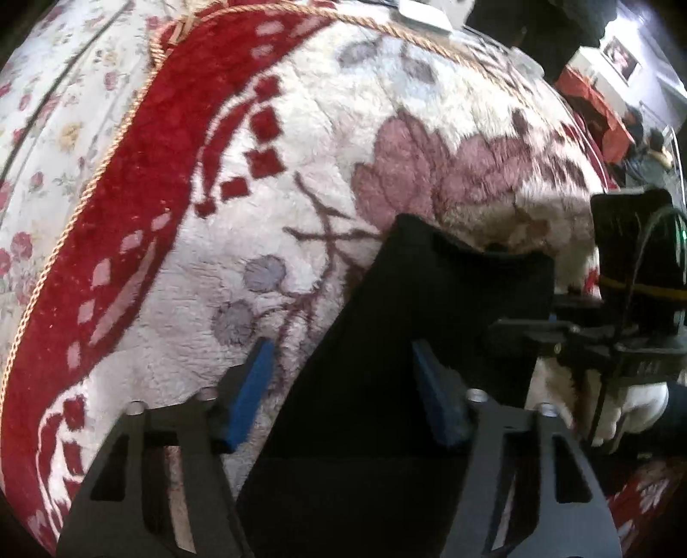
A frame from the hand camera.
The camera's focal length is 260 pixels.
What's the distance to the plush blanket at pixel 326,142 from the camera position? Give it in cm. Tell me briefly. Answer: Roughly 16.3 centimeters.
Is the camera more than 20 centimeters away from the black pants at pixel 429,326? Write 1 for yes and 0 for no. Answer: 0
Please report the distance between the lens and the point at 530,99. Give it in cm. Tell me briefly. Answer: 16.5 centimeters or so.
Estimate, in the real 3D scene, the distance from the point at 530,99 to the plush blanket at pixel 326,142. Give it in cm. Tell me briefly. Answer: They're about 21.8 centimeters apart.
